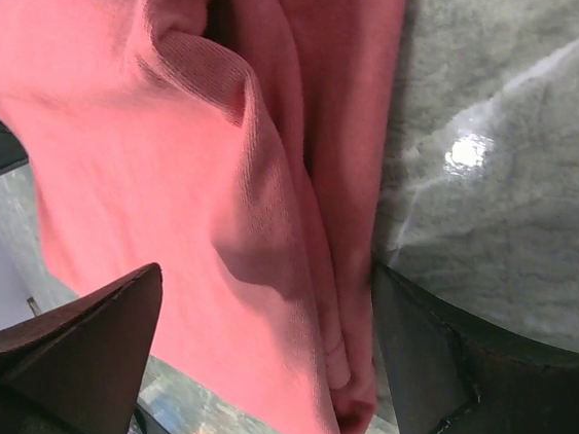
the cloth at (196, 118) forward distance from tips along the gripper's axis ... 0.028 m
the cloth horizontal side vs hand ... left
